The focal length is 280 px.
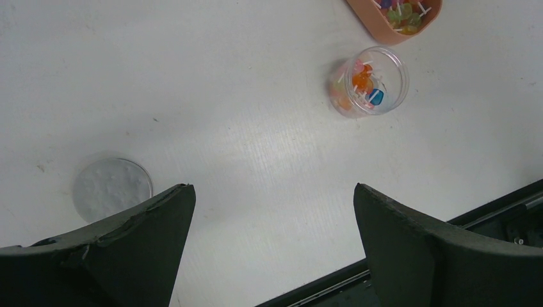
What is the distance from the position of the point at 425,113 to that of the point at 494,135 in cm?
13.9

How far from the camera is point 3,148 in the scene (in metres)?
0.304

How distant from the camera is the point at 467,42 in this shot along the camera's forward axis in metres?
0.439

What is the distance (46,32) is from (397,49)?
0.454 meters

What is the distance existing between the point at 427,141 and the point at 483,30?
21.0 centimetres

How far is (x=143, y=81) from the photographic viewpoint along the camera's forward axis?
33.4 centimetres

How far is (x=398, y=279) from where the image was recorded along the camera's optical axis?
3.72 inches

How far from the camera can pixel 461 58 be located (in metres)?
0.438

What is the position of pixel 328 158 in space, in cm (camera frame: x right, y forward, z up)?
(7.5, 39.2, -0.2)

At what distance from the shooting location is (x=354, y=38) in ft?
1.296

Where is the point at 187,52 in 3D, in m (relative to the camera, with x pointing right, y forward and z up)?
(-0.109, 0.345, 0.130)

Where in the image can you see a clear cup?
[369, 80]

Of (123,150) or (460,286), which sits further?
(123,150)

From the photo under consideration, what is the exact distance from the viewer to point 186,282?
1.156 feet

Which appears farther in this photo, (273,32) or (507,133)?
(507,133)

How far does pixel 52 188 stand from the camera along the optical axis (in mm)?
315

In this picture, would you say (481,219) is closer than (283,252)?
No

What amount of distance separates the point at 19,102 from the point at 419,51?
20.80 inches

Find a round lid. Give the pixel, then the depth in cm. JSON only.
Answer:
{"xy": [111, 187], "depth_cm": 32.3}
